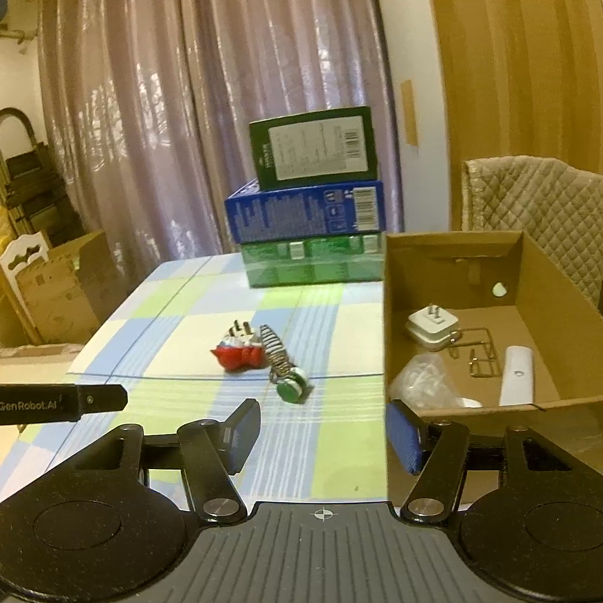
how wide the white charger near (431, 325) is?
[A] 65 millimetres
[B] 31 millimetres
A
